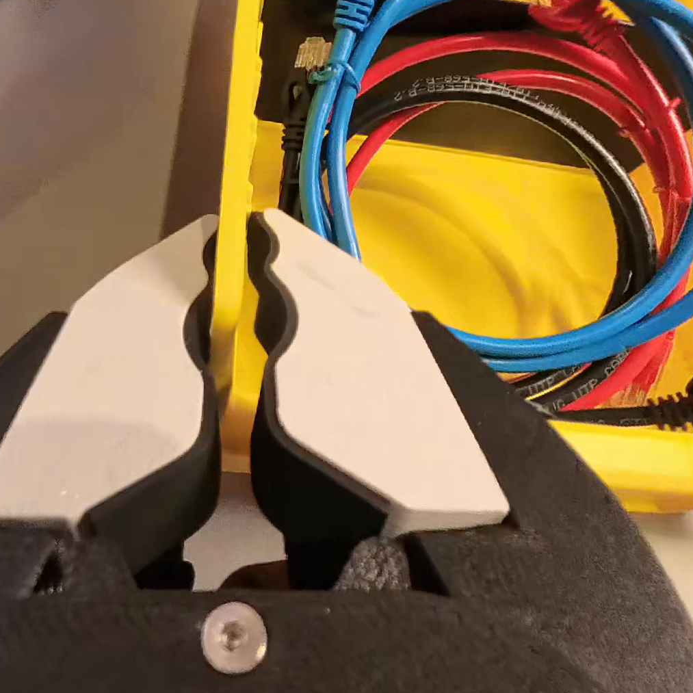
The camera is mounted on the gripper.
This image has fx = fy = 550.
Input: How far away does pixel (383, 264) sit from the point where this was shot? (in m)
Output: around 0.22 meters
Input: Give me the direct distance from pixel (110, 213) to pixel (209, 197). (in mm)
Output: around 41 millimeters
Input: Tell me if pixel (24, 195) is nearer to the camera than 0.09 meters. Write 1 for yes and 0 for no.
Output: 0
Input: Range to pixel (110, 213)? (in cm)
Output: around 20 centimeters
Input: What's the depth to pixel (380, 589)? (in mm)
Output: around 63 millimeters
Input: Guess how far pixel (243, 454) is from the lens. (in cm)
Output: around 14 centimeters
